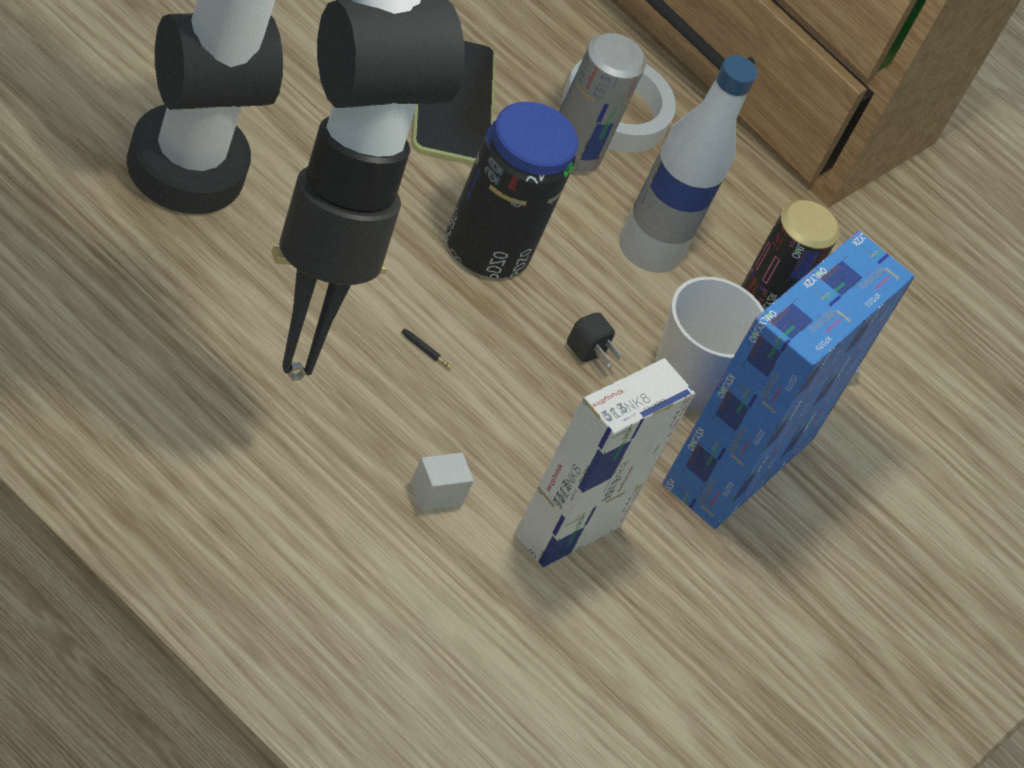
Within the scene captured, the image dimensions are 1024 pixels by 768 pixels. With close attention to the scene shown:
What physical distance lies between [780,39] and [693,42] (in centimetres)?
8.2

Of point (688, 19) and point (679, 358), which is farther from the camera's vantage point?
point (688, 19)

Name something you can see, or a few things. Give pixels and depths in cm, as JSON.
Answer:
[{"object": "box", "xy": [786, 378], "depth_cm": 218.6}, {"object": "block", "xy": [441, 481], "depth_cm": 223.1}]

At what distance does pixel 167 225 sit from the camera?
235.7cm

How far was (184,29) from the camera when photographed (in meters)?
2.253

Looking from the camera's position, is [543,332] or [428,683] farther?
[543,332]

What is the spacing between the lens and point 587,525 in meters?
2.242

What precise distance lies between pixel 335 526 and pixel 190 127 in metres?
0.361

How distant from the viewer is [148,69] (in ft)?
8.072

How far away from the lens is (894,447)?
2.443 meters

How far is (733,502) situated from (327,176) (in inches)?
18.47

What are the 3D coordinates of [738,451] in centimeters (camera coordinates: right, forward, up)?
(18.2, 226.2, -5.4)

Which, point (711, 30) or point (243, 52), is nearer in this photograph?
point (243, 52)

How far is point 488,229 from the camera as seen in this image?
237.7 cm

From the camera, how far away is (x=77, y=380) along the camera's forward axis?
7.323 feet

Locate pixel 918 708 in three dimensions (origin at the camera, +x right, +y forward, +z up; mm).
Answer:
(328, 2275, -262)

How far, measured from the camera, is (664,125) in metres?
2.571

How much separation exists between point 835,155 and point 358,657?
2.418ft
